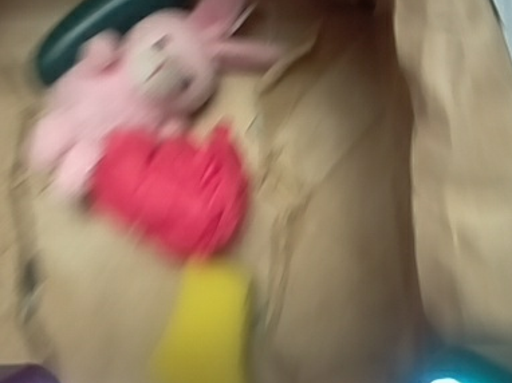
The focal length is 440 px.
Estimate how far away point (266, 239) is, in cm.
19.0
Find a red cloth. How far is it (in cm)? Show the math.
Location: (174, 190)
Edge pixels: (90, 199), (247, 190)
Size in pixels = sqrt((247 - 90)^2 + (199 - 190)^2) = 157 px
True size: about 5.5 cm
Distance = focal length * true size / size in pixels = 440 * 5.5 / 157 = 15.4 cm
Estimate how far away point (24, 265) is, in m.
0.189
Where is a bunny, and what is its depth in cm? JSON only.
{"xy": [152, 71], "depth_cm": 15.8}
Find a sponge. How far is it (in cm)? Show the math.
Location: (207, 335)
Edge pixels: (161, 340), (245, 340)
Size in pixels = 245 - 161 = 84 px
True size: about 3.2 cm
Distance = focal length * true size / size in pixels = 440 * 3.2 / 84 = 16.8 cm
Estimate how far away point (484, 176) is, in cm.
8.5
